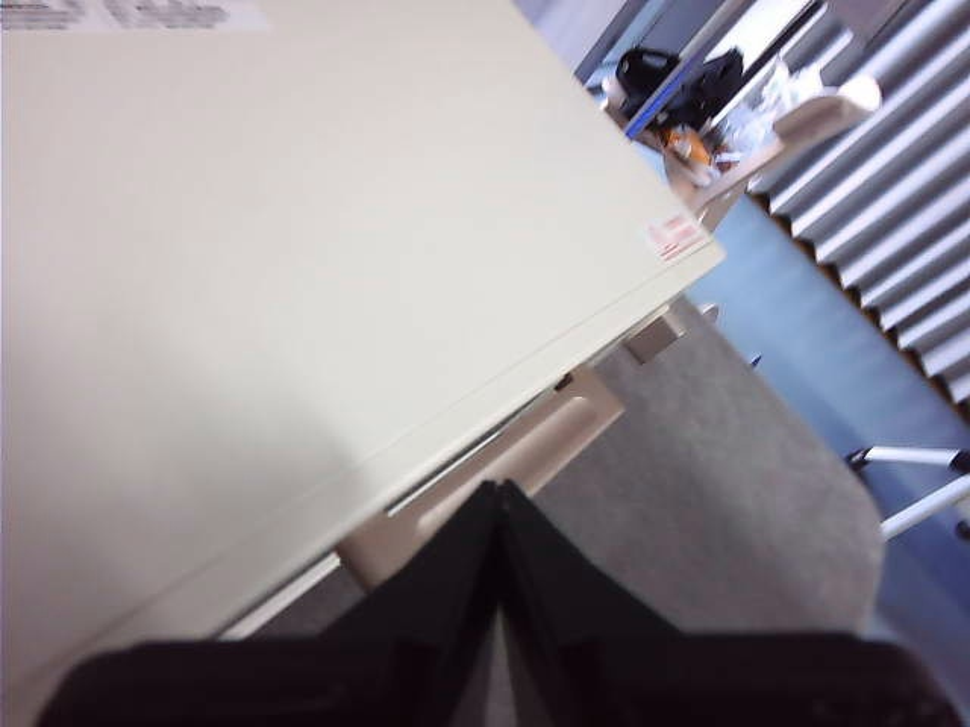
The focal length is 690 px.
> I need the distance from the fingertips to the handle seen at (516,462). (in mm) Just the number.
111
